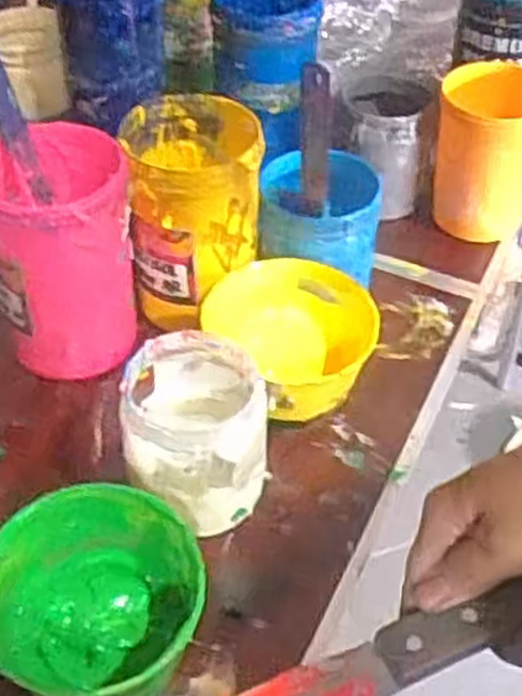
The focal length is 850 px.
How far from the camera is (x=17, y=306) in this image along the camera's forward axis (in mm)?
559

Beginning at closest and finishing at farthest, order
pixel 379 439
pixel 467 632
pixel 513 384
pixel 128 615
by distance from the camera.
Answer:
pixel 467 632
pixel 128 615
pixel 379 439
pixel 513 384

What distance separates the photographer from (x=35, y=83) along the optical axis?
30.57 inches

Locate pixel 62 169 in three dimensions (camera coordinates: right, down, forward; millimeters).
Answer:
(-134, -121, 566)

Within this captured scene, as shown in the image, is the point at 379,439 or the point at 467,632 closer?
the point at 467,632

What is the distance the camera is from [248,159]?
1.800 feet

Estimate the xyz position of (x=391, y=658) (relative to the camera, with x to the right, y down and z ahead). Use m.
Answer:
(0.055, 0.130, 0.365)

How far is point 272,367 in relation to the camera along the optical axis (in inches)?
23.85

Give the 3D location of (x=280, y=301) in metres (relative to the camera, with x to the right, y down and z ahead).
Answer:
(0.014, -0.033, 0.602)

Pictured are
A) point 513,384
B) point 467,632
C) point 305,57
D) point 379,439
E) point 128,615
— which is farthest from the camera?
point 513,384

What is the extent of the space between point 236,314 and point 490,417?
95.3 centimetres

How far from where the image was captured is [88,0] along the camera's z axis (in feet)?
2.30

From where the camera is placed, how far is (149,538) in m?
0.47

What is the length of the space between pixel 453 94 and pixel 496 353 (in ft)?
2.85

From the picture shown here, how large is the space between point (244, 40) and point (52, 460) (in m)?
0.38

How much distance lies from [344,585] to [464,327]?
0.757ft

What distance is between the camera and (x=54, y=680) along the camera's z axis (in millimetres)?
448

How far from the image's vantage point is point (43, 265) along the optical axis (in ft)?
1.73

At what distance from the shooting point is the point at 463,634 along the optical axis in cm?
36.2

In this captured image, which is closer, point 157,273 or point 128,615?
point 128,615

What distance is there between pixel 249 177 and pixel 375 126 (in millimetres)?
173

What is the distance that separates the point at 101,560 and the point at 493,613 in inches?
9.12

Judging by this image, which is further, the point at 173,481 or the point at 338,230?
the point at 338,230
